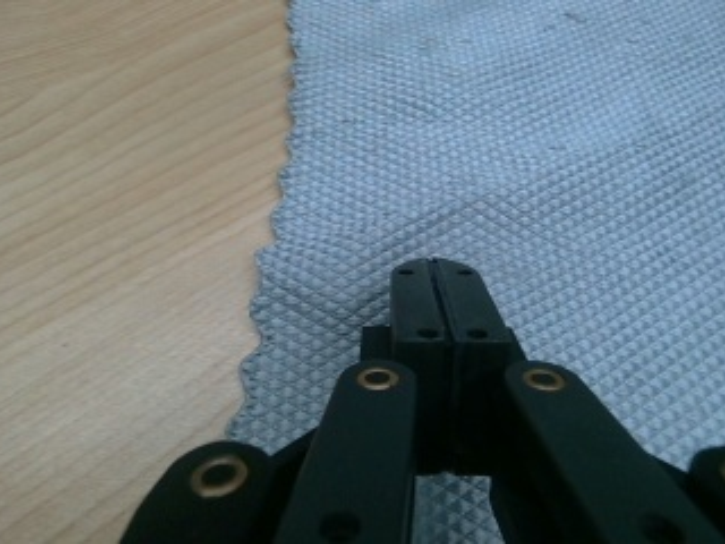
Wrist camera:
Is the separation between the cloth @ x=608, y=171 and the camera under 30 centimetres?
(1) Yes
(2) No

(1)

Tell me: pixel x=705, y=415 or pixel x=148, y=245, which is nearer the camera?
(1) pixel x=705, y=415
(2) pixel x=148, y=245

(1)

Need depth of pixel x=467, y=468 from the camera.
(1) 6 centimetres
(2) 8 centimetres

(2)

